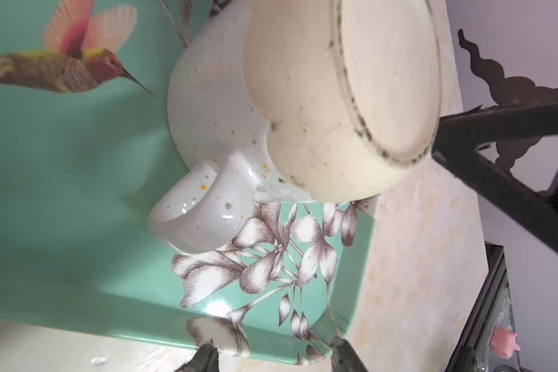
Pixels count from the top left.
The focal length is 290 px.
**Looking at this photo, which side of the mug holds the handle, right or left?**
left

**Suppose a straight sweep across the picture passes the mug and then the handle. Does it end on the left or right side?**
left

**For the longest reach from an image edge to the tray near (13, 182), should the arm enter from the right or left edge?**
right

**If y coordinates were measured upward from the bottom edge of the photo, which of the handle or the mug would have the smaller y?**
the handle

